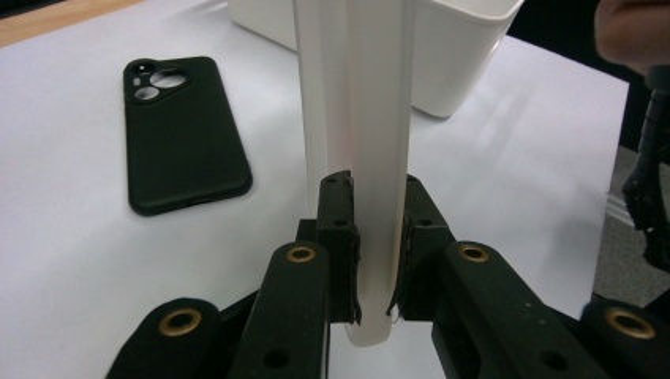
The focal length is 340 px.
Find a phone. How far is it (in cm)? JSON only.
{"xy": [188, 169], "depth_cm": 22.9}
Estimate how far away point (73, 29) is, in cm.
33.8
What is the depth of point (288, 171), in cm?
25.0
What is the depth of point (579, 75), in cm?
38.5
